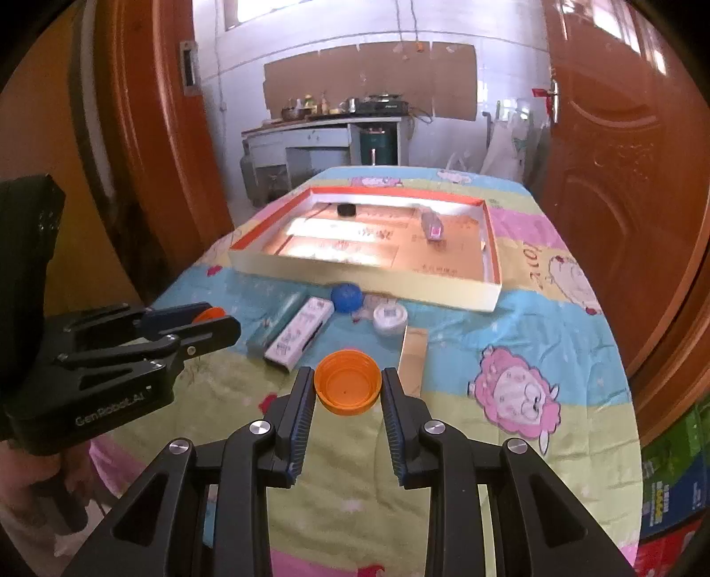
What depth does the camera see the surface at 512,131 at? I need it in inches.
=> The surface at 512,131 sits 40.6 inches from the camera.
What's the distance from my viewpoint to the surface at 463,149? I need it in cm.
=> The distance from the camera to the surface at 463,149 is 171.4 centimeters.
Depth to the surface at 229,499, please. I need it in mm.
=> The surface at 229,499 sits 44 millimeters from the camera.
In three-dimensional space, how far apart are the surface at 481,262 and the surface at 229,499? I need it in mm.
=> The vector from the surface at 481,262 to the surface at 229,499 has a length of 320 millimeters.
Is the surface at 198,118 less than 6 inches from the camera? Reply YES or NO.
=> NO
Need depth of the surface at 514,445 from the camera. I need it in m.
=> The depth of the surface at 514,445 is 0.060 meters.
